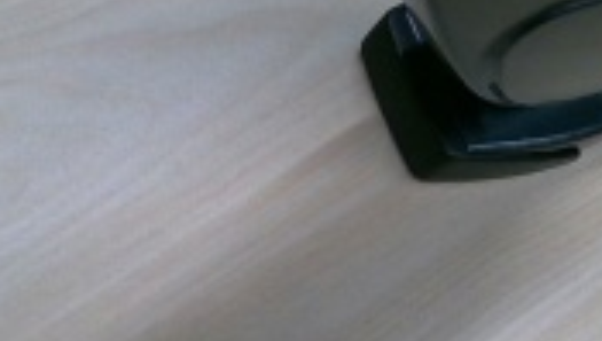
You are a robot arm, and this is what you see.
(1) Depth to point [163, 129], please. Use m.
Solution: 0.187 meters
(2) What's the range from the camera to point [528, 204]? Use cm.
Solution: 21.0 centimeters
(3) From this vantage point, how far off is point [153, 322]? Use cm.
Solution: 16.7 centimeters
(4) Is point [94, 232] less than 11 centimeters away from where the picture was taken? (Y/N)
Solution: N
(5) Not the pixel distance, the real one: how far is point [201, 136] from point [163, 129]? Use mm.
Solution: 10 millimeters
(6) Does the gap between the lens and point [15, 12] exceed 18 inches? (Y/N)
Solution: N
